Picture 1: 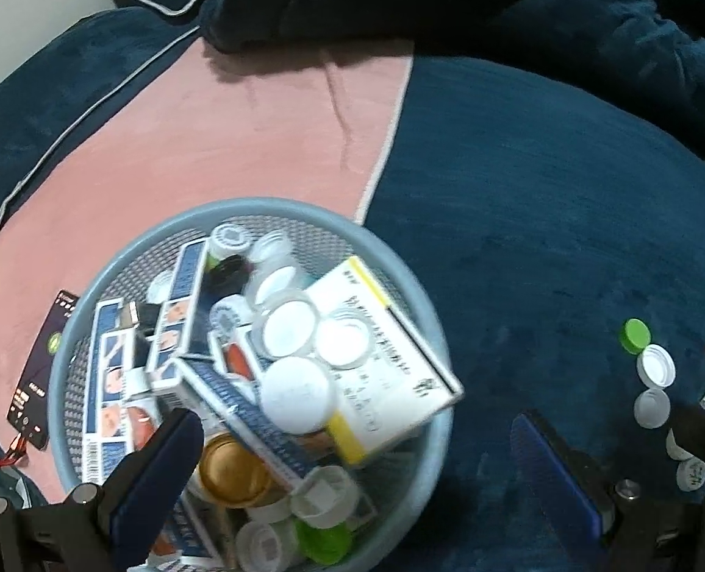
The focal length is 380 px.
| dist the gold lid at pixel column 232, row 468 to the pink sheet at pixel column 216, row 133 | 40.3 centimetres. |
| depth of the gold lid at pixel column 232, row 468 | 16.1 centimetres. |
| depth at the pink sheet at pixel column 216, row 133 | 42.5 centimetres. |
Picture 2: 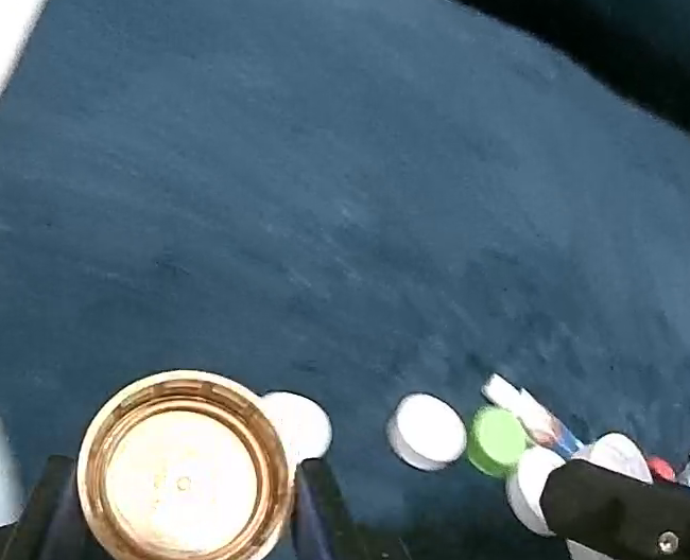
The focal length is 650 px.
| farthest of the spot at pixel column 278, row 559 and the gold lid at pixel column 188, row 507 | The spot at pixel column 278, row 559. |
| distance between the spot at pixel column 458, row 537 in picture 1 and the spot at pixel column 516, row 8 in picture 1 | 61.7 centimetres. |
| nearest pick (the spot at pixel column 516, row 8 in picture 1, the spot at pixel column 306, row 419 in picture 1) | The spot at pixel column 306, row 419 in picture 1. |
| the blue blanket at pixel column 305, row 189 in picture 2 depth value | 34.4 centimetres. |
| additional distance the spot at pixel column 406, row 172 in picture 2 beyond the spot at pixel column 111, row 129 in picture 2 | 5.8 centimetres. |
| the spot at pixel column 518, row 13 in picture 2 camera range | 52.7 centimetres. |
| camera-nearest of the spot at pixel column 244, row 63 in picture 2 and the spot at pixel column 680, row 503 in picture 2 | The spot at pixel column 680, row 503 in picture 2. |
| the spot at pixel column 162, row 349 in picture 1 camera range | 18.3 centimetres. |
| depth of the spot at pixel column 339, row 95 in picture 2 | 40.0 centimetres. |
